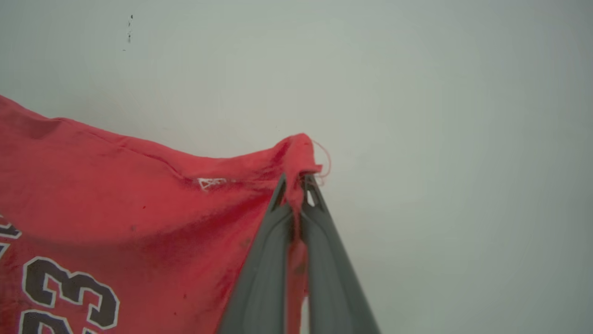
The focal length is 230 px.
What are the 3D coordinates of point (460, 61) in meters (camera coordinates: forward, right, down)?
(0.293, 0.219, -0.136)

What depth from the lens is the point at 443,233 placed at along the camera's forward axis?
31.5 cm

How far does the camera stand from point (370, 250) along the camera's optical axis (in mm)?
334

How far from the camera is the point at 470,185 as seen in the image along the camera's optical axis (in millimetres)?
305

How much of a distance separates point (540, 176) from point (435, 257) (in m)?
0.175

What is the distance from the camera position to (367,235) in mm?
335

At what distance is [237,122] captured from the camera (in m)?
0.365

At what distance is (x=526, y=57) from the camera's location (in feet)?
0.903

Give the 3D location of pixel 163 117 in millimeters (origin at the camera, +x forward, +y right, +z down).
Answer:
(385, -226, -81)

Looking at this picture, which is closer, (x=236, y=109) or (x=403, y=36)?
(x=403, y=36)

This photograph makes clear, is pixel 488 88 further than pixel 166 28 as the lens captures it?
No

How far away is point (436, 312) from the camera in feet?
1.066

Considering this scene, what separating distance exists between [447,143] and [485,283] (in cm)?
20.2

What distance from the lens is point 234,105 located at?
1.178 ft

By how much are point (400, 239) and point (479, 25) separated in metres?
0.307

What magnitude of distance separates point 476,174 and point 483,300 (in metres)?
0.177

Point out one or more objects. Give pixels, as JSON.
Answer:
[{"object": "garment", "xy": [116, 209]}]
